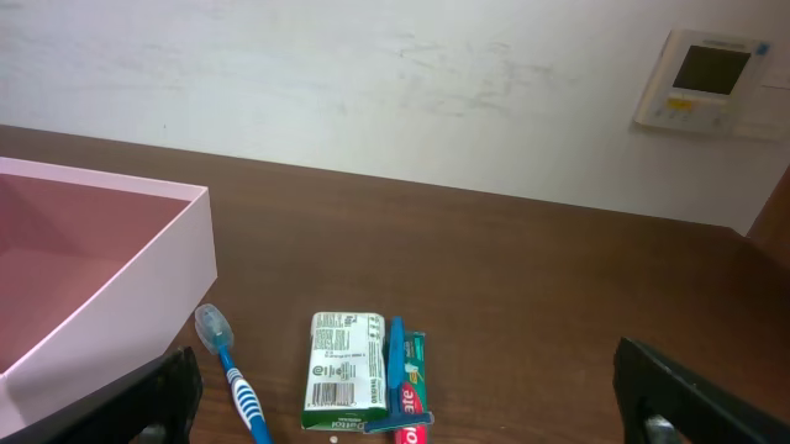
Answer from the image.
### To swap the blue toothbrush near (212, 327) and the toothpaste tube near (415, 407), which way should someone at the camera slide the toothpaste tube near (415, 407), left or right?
Left.

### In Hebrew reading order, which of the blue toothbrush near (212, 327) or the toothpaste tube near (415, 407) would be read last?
The blue toothbrush.

